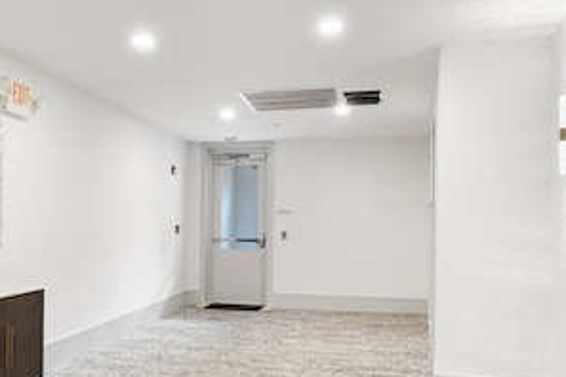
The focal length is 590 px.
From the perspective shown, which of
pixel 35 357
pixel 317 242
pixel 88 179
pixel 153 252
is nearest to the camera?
pixel 35 357

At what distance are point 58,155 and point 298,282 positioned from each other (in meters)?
4.72

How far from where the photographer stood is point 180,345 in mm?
6007

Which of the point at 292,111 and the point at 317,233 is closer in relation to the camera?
the point at 292,111

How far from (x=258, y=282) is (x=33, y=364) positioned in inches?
212

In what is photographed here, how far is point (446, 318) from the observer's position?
4333 mm

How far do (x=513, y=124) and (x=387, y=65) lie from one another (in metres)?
1.10

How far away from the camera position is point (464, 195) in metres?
4.34

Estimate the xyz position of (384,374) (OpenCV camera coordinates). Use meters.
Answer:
(0.86, 1.64, 5.20)

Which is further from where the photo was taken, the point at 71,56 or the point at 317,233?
the point at 317,233

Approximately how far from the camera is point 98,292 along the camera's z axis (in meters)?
5.78

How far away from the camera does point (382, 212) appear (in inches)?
345

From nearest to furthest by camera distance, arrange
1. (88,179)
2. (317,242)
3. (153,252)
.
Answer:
1. (88,179)
2. (153,252)
3. (317,242)

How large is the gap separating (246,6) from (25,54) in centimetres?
192

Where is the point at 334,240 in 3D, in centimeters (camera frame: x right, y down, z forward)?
(73, 79, 883)

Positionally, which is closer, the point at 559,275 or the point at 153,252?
the point at 559,275

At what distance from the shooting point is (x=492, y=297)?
4275 mm

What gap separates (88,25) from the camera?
3745mm

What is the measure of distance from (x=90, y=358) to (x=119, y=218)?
5.55 ft

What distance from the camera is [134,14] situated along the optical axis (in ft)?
11.8

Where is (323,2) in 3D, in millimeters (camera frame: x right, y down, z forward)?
(212, -1065, 3528)

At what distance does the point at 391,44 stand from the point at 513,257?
170 cm

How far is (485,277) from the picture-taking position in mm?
4273
